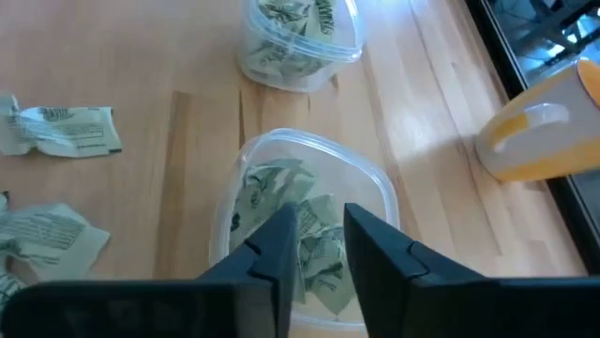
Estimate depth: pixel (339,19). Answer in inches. roughly 8.7 in
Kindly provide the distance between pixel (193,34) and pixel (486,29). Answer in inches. roughly 16.7 in
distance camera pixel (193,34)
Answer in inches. roughly 8.8 in
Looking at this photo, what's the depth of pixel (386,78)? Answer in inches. roughly 11.9 in
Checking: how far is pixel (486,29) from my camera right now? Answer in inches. roughly 17.3 in
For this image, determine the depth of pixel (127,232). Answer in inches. roughly 6.1 in
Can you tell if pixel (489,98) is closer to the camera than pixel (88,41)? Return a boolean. false
